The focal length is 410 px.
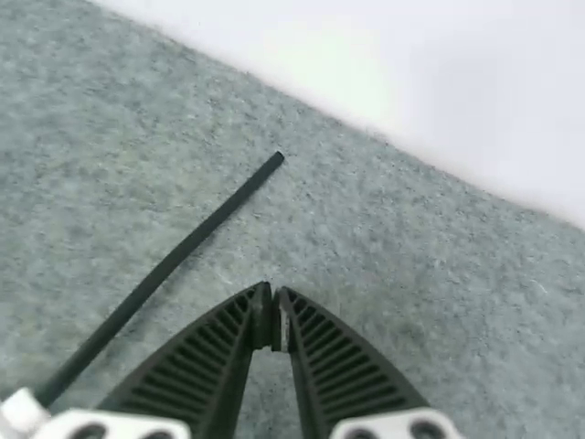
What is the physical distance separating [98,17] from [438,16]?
0.512 feet

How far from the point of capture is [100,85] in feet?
0.59

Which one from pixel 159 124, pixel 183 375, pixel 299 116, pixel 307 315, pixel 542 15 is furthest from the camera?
pixel 299 116

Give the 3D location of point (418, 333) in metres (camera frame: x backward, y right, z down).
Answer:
(-0.168, 0.047, 0.046)

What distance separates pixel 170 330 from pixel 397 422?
0.09 metres

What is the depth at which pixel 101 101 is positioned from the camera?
17.7 centimetres

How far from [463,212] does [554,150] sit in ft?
0.17

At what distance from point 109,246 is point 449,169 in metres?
0.17

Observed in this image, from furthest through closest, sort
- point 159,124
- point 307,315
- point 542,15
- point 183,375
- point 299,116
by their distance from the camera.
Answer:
point 299,116 → point 159,124 → point 542,15 → point 307,315 → point 183,375

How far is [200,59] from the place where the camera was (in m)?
0.20

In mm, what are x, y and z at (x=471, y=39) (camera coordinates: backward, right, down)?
(-168, 69, -73)

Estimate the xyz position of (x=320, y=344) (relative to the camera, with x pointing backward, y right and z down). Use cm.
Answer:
(-9.7, 0.4, 2.9)

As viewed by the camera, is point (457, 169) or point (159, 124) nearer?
point (159, 124)

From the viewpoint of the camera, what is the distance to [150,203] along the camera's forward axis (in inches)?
6.39

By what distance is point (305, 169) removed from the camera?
19.1 centimetres

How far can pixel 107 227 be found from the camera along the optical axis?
0.15 meters

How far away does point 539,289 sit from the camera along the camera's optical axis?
19.5 centimetres

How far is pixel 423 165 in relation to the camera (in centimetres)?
21.2

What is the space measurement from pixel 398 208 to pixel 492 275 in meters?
0.05

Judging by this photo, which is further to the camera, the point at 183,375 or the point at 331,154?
the point at 331,154

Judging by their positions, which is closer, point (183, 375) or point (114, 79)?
point (183, 375)

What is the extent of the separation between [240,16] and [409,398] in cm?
17.9

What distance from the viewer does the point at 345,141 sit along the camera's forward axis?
0.21 m
